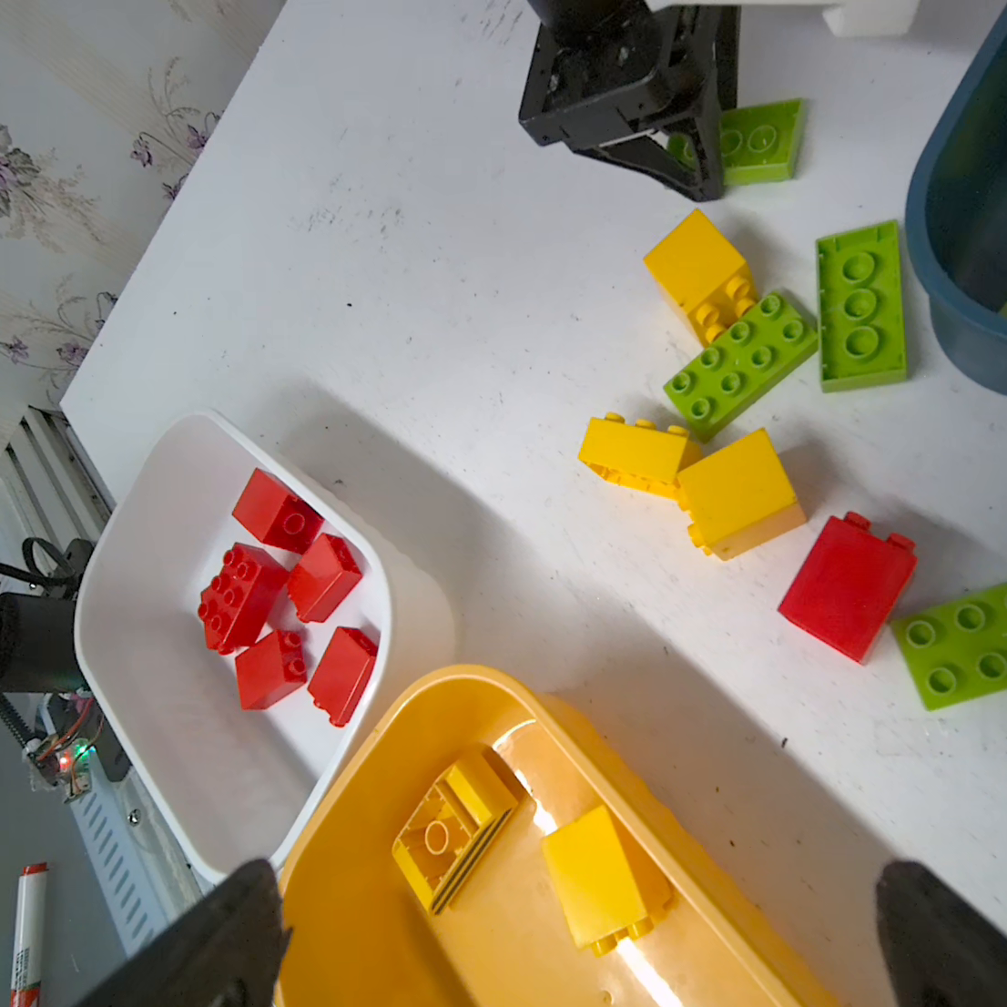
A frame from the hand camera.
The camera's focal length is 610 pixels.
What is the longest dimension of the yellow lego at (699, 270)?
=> 4.7 cm, roughly.
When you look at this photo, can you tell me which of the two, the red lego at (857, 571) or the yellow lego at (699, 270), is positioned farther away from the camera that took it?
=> The yellow lego, by depth.
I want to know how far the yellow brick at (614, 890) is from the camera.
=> It's 22.5 cm away.
